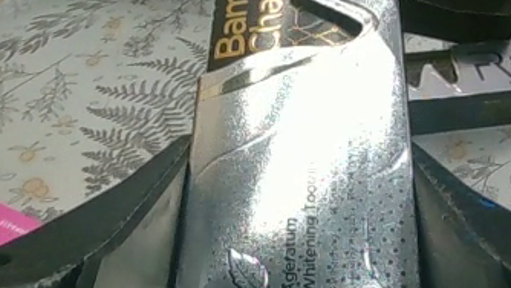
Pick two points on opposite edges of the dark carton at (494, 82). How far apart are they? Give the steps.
True span ≈ 5.6 cm
Endpoints: (490, 42), (499, 125)
Span in pixels = sqrt((499 - 490)^2 + (125 - 42)^2) = 83 px
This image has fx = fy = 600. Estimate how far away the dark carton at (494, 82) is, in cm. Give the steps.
Depth = focal length * true span / span in pixels = 600 * 5.6 / 83 = 40.5 cm
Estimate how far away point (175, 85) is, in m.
0.42
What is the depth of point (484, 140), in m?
0.41
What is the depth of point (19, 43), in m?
0.44
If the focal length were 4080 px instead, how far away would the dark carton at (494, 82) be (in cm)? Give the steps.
Depth = focal length * true span / span in pixels = 4080 * 5.6 / 83 = 275.3 cm
